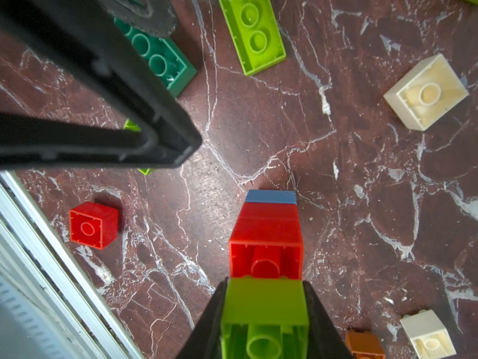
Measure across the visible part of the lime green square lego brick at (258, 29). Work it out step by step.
True size ≈ 3.3 cm
Endpoints: (232, 38), (277, 23)
Size in the image = √((277 − 232)² + (38 − 23)²) = 47 px
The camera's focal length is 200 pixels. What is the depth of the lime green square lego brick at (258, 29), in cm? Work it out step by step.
Distance = focal length × true size ÷ size in the image = 200 × 3.3 ÷ 47 = 14.0 cm
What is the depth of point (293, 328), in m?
0.07
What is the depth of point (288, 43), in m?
0.15
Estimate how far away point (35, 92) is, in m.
0.18
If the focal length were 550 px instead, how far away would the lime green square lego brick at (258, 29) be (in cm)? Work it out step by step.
Distance = focal length × true size ÷ size in the image = 550 × 3.3 ÷ 47 = 38.6 cm
